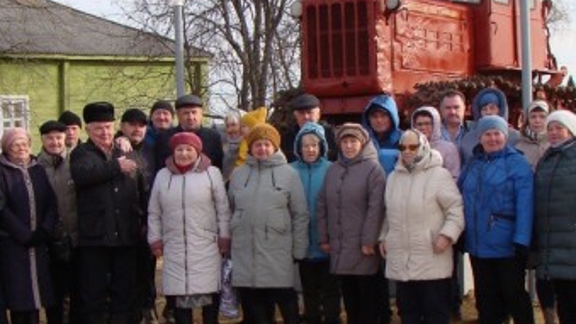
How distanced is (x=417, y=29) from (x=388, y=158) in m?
4.82

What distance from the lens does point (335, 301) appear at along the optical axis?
8459 millimetres

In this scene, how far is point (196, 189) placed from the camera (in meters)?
8.36

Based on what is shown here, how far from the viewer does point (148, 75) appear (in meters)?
24.3

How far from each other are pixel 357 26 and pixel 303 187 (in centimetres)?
458

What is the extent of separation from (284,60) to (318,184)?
44.1 ft

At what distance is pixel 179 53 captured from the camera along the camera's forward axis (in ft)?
36.7

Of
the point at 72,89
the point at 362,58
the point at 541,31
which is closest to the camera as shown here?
the point at 362,58

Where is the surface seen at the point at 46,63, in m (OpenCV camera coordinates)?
(-5.80, -2.37, 26.46)

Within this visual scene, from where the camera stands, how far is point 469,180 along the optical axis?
782cm

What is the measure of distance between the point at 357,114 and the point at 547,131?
5.31m

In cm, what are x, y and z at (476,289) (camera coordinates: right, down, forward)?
(136, 92, 785)

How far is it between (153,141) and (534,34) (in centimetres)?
724

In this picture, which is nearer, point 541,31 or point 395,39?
point 395,39

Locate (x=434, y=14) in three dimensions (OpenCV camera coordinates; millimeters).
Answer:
(1778, -1795, 13291)

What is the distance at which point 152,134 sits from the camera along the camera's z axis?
30.8 ft

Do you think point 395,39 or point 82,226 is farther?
point 395,39

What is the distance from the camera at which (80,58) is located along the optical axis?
26.9 m

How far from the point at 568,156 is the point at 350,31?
18.1 ft

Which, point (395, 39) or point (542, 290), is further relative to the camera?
point (395, 39)

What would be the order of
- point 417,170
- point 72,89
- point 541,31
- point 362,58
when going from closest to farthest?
point 417,170, point 362,58, point 541,31, point 72,89

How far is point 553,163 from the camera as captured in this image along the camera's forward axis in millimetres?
7469

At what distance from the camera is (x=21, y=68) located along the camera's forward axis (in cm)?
2562
